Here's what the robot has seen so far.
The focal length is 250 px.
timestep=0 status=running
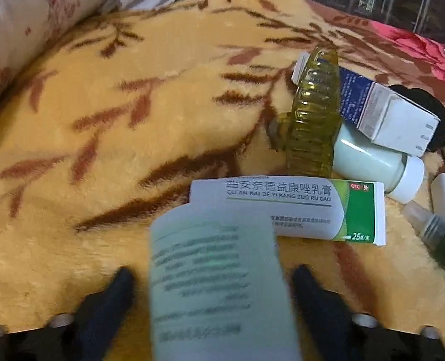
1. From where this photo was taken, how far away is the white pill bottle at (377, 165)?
13.6 centimetres
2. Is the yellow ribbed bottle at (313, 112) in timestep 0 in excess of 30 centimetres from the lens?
no
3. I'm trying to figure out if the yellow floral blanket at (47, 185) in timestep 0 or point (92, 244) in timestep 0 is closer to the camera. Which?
point (92, 244) in timestep 0
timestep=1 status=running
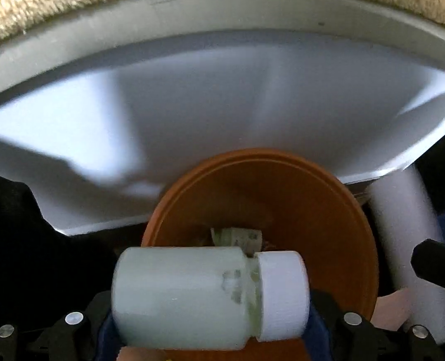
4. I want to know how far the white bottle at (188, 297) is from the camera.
7.4 centimetres
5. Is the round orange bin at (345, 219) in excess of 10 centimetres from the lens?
yes
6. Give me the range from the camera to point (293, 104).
18.0 centimetres
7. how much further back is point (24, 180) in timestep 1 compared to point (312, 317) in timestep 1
10.6 centimetres
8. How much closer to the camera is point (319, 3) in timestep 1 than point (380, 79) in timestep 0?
18.8 centimetres
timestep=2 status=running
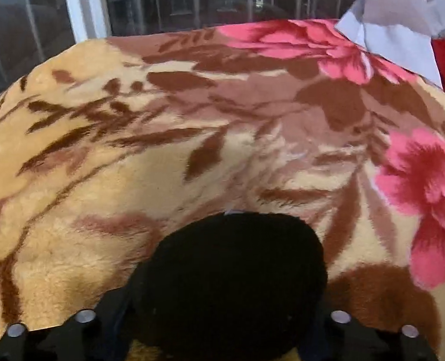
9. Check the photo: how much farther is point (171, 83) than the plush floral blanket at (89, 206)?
10.6 centimetres
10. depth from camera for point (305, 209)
14.1 centimetres
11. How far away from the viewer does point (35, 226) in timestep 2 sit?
12.5 centimetres
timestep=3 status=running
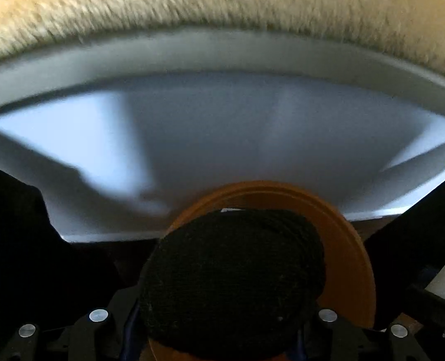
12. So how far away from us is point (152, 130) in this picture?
15.5 centimetres
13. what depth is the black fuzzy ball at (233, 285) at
6.6 centimetres
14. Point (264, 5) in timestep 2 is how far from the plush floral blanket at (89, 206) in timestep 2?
51.1 centimetres
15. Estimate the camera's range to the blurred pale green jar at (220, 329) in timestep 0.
5.4 centimetres
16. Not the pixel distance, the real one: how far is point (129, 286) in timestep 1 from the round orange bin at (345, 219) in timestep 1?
24.1 centimetres
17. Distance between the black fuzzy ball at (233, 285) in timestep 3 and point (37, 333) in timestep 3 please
6.8 centimetres
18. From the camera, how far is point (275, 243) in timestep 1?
42.4 centimetres
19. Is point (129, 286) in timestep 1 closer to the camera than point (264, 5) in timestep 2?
yes
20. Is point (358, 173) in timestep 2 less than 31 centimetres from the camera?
yes
